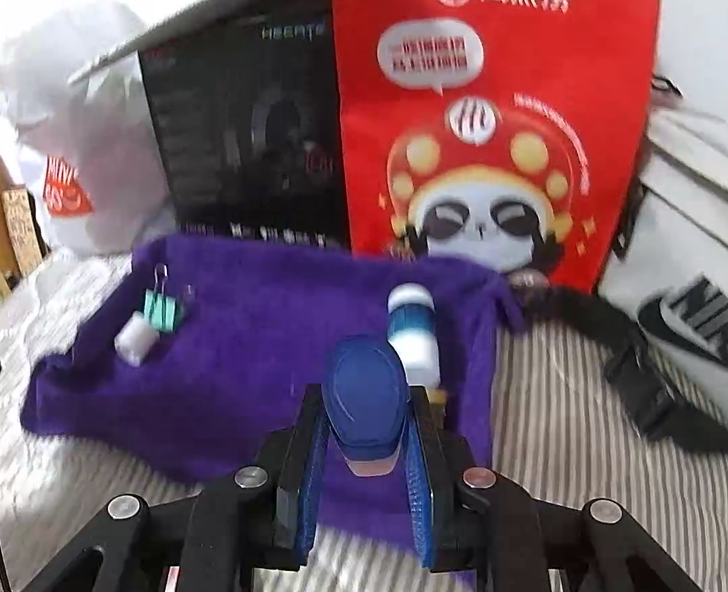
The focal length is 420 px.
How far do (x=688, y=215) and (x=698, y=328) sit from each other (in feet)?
0.273

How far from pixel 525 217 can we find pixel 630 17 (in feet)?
0.580

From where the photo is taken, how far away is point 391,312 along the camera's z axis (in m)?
0.308

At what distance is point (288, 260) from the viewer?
14.37 inches

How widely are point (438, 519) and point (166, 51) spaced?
0.408m

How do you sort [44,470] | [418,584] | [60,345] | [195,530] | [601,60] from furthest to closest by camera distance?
[60,345], [44,470], [601,60], [418,584], [195,530]

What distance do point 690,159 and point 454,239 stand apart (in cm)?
20.0

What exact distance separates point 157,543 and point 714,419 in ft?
1.070

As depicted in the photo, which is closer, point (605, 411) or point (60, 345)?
point (605, 411)

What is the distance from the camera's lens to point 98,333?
310 millimetres

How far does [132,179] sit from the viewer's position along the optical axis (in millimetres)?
390

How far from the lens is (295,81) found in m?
0.303

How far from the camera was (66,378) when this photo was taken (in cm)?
27.3

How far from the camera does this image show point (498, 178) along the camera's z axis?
29.1cm

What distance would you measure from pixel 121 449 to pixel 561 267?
1.251 feet

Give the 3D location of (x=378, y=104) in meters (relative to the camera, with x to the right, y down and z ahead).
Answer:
(0.011, -0.142, 0.287)

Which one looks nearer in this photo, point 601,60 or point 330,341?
point 601,60

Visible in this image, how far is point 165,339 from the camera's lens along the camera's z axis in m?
0.335

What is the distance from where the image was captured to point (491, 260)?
1.105ft

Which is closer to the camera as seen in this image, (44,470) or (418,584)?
(418,584)

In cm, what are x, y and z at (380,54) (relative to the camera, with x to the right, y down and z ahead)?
(1.2, -17.0, 26.0)

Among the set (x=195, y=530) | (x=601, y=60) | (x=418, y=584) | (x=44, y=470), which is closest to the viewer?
(x=195, y=530)

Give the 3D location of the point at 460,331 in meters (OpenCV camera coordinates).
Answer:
(0.075, 0.028, 0.321)
